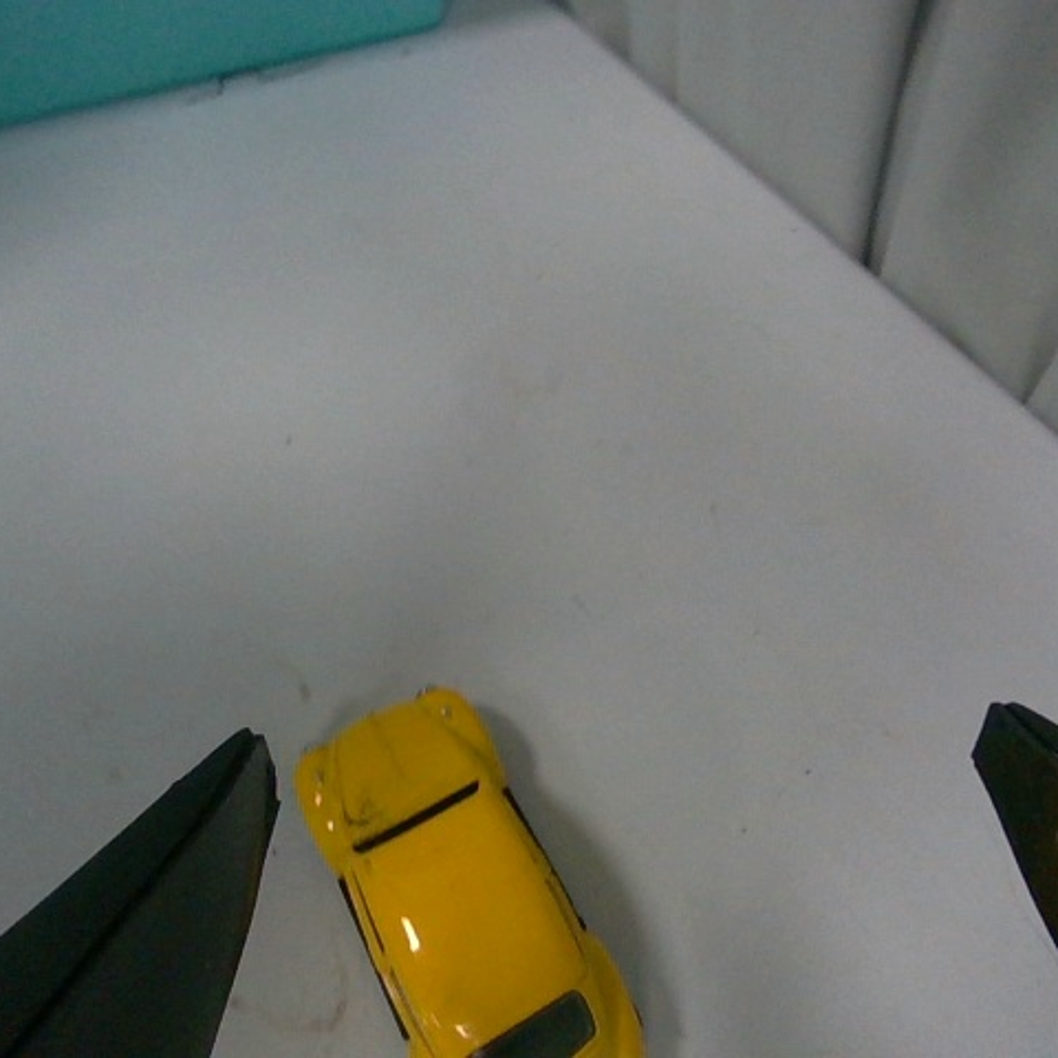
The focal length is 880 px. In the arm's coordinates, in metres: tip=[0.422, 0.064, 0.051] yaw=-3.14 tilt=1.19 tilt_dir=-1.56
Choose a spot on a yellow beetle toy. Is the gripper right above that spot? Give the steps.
Yellow beetle toy: pixel (457, 887)
Going straight down, the gripper lands at: (555, 937)
Error right in the image ≈ -0.020 m
Error up in the image ≈ 0.009 m
Image right, in the arm's axes = (cos(yaw), sin(yaw)) = (cos(-3.14), sin(-3.14)) = (-1.000, -0.002)
Image up, in the arm's axes = (-sin(yaw), cos(yaw)) = (0.002, -1.000)
Move = error right × image right + error up × image up = -0.020 × (-1.000, -0.002) + 0.009 × (0.002, -1.000) = (0.020, -0.009) m
Target = tip + move = (0.422, 0.064) + (0.020, -0.009) = (0.442, 0.055) m
Length of the move = √(0.020² + (-0.009)²) = 0.022 m
Lined up (within 0.02 m)? 0.022 ≥ 0.02, so no
